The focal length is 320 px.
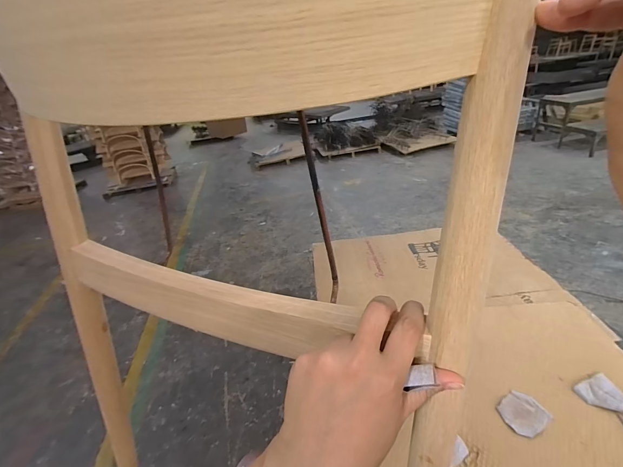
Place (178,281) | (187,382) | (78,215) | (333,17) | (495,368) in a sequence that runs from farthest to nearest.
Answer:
(187,382) > (495,368) > (78,215) > (178,281) > (333,17)

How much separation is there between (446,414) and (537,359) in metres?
1.058

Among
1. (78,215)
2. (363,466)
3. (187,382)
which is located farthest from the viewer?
(187,382)

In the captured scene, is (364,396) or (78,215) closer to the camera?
(364,396)

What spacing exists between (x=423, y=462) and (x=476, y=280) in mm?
184

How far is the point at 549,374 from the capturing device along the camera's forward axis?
101.4 cm

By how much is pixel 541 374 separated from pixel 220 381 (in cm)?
157.4

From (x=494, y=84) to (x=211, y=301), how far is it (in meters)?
0.320

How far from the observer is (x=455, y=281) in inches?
9.15

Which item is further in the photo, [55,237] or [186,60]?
[55,237]

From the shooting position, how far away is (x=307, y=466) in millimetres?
218

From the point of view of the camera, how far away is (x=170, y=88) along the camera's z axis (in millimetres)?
188

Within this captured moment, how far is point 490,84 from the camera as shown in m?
0.191

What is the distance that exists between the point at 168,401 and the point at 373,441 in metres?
1.954

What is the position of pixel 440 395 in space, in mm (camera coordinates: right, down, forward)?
(105, 133, 265)

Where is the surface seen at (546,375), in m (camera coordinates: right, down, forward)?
(0.737, 0.447, 1.015)

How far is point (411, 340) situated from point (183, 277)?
259mm

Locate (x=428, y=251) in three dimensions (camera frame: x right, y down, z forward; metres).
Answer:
(0.619, 0.096, 1.710)

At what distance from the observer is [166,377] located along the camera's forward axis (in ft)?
6.333

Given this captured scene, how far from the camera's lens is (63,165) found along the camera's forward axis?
0.403 metres

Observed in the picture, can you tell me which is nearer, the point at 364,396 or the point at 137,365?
the point at 364,396

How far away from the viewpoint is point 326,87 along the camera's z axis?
18.4 cm

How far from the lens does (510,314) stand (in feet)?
4.133
